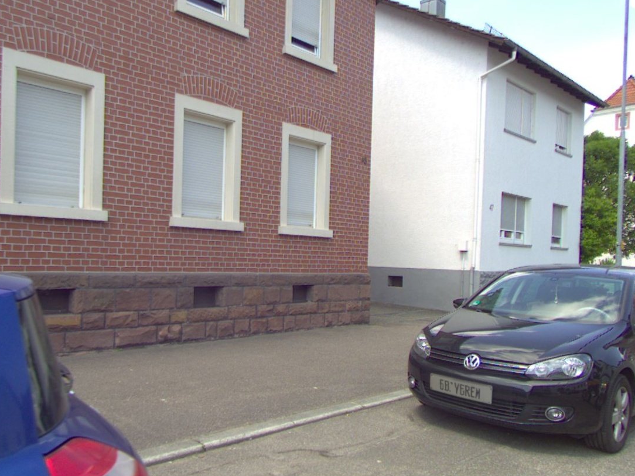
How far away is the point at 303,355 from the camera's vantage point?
25.8 ft

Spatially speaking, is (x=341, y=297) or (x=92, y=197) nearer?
(x=92, y=197)

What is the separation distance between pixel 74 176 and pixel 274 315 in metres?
4.14

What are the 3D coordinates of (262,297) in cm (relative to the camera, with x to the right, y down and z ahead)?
(-91, 94, 956)

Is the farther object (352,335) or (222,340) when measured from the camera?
(352,335)

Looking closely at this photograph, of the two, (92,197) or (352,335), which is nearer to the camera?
(92,197)

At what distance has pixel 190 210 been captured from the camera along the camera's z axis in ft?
28.3

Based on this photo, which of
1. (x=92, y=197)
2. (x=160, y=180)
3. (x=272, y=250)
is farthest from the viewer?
(x=272, y=250)

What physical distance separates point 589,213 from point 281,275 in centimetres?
1616

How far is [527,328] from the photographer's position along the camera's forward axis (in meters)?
5.37

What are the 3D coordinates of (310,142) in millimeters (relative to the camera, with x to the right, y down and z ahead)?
(-159, -1670, 10838)

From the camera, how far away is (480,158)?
16115mm

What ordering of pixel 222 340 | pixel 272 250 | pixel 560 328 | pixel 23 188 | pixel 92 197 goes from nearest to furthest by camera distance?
pixel 560 328, pixel 23 188, pixel 92 197, pixel 222 340, pixel 272 250

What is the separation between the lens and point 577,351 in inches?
194

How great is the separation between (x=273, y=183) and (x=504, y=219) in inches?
371

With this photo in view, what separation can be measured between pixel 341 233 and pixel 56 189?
5805 millimetres

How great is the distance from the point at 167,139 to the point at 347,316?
5.08 meters

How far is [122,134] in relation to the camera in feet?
24.7

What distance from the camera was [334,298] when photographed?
36.4 feet

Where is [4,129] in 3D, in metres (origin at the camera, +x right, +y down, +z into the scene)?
(-3.57, -1.22, 6.24)

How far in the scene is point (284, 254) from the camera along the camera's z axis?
396 inches

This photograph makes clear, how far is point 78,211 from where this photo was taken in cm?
694

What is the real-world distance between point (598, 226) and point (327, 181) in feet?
49.6
